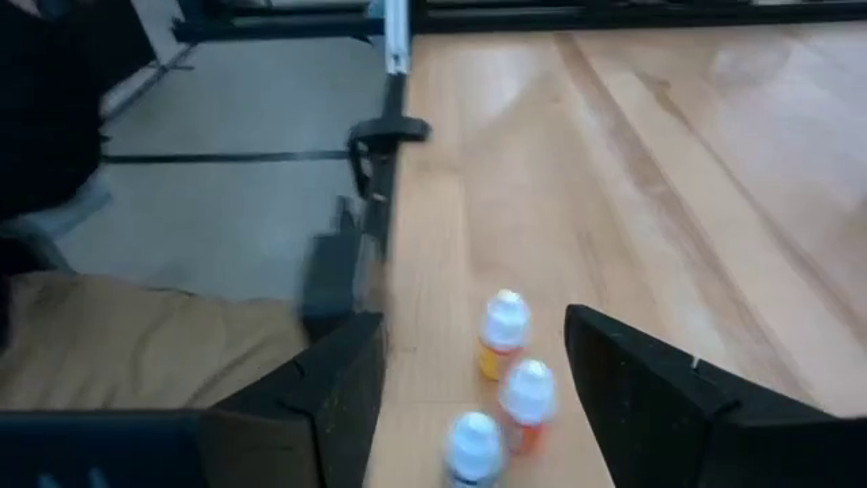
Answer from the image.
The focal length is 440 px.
(1) Assuming the axes x right, y down, z forward, what is the location of the white-capped bottle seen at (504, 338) in metres relative to the camera?
Solution: (0.027, 0.036, 0.173)
